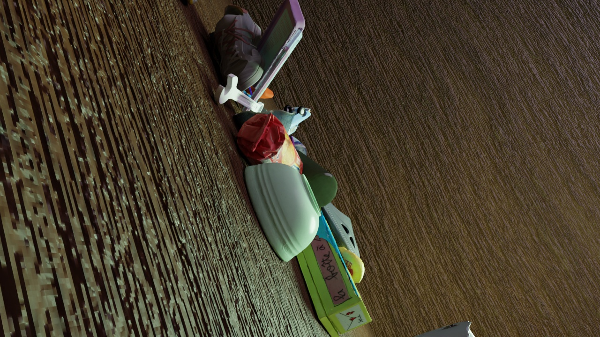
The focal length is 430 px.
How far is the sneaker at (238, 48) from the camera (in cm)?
81.1
